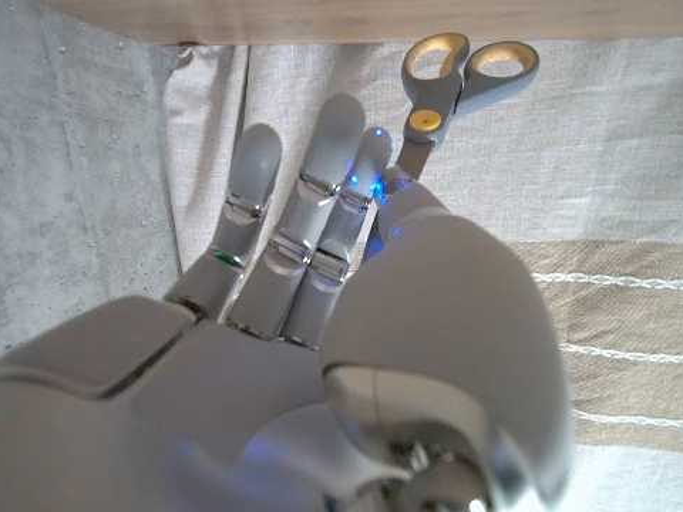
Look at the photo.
**Question:** Give me the depth of the surface at (639, 110). Use centimetres. Leave out the unit.
**Answer:** 41.0

**Question:** Give me the depth of the surface at (493, 181). Use centimetres. Leave out the unit.
**Answer:** 46.2

**Question:** What is the depth value of the surface at (272, 76), in centimetres? Leave out the unit.
**Answer:** 48.6

**Question:** From where this photo was taken, how far away is the surface at (589, 199), in centimetres? Leave out the unit.
**Answer:** 44.5

**Question:** Depth estimate for the surface at (659, 350), please. Use centimetres. Leave out the unit.
**Answer:** 46.5

